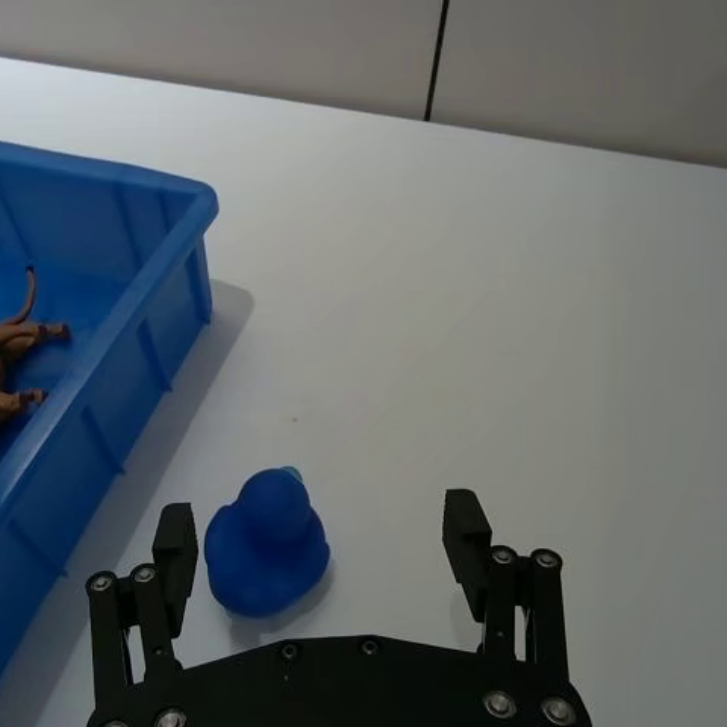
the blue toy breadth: 4.2 centimetres
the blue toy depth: 20.5 centimetres
